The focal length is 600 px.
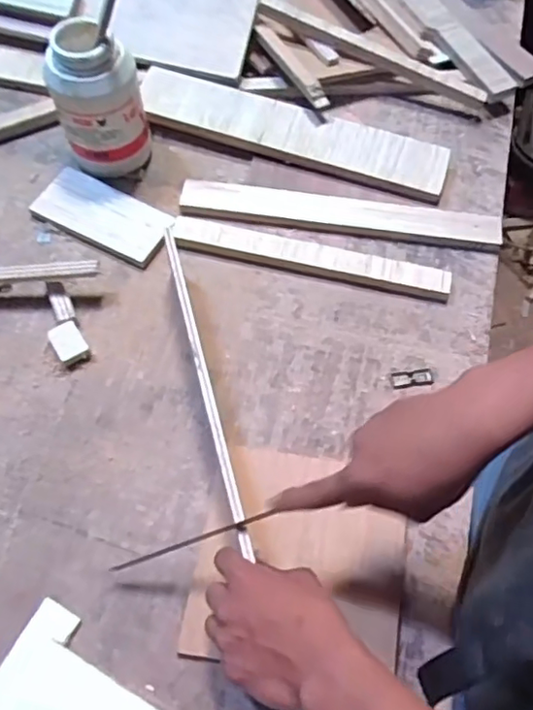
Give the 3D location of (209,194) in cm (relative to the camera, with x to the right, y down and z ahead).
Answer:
(-6.9, -19.5, 72.5)

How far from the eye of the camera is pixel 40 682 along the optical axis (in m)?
0.502

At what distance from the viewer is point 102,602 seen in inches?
21.03

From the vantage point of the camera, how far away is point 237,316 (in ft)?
2.199

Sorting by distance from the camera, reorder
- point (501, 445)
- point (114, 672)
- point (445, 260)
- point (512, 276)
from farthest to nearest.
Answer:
point (512, 276)
point (445, 260)
point (114, 672)
point (501, 445)

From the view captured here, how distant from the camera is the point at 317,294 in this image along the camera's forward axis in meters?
0.681

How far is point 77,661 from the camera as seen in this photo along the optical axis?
20.04 inches

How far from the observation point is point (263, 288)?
0.684m

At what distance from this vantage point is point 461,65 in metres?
0.829

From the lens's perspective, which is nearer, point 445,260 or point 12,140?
point 445,260

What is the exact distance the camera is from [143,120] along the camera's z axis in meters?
0.716

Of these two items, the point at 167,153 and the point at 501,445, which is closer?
the point at 501,445

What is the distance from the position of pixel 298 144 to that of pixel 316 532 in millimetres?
467

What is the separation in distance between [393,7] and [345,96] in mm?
160

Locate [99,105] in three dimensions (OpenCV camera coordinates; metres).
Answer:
(-0.182, -0.273, 0.654)

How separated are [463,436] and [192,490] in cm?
29.9

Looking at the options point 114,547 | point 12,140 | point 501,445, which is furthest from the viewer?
point 12,140

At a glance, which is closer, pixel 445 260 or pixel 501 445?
pixel 501 445

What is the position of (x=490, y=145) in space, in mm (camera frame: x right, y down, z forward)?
(302, -283, 791)

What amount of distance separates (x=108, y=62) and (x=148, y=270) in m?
0.220

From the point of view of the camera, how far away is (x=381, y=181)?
0.724 metres

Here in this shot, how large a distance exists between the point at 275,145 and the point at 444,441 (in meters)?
0.499

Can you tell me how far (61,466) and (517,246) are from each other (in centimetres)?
142.8
